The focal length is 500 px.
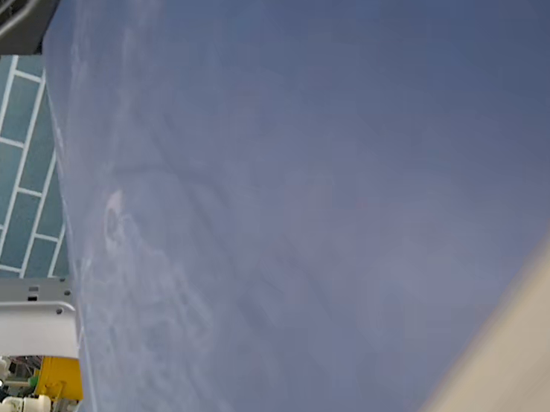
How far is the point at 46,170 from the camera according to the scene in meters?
0.671

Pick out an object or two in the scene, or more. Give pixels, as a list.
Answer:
- blue cover (417, 57)

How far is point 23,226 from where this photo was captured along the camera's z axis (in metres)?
0.691

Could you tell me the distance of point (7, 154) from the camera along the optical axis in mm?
641

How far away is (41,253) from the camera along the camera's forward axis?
719 mm
